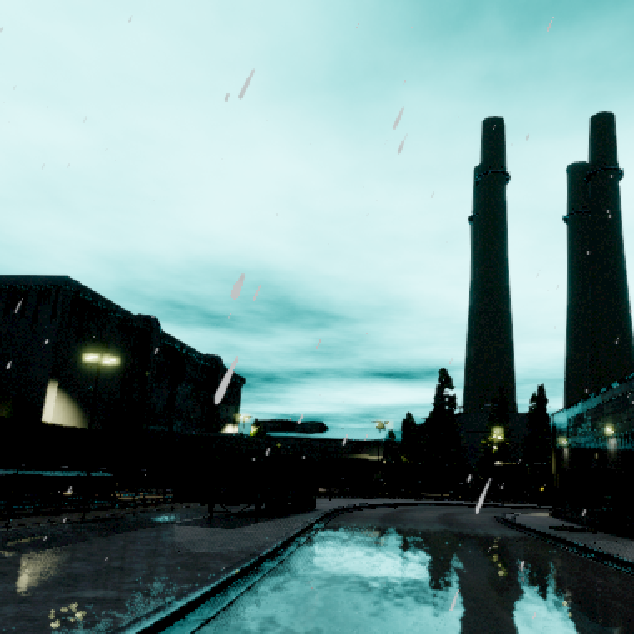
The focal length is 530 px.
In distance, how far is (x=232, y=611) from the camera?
922cm

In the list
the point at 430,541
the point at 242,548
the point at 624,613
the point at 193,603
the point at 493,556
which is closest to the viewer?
the point at 193,603

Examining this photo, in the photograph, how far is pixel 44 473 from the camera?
2717cm

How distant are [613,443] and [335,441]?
52553 mm

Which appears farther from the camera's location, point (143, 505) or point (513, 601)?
point (143, 505)

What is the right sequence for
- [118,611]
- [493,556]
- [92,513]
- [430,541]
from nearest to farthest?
[118,611], [493,556], [430,541], [92,513]

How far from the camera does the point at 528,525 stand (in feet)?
96.6

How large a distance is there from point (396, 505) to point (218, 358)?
3098cm

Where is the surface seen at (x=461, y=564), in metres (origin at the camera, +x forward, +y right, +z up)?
(15.55, 4.53, -7.86)

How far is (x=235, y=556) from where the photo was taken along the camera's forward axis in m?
13.7

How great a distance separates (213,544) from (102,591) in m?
6.73

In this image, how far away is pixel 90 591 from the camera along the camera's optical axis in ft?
30.3

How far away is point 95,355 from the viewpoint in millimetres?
38562

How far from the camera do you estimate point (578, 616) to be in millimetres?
9802

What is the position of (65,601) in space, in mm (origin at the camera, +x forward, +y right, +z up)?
(8493, -4114, -4761)

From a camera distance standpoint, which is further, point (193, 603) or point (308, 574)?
point (308, 574)

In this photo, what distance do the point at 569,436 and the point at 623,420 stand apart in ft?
33.5

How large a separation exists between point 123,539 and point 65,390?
95.0 ft

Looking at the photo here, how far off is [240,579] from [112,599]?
364cm

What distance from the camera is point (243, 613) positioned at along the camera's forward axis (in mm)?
9141

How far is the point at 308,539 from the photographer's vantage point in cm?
1996

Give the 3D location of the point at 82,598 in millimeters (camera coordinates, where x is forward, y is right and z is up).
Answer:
(8741, -3957, -4848)
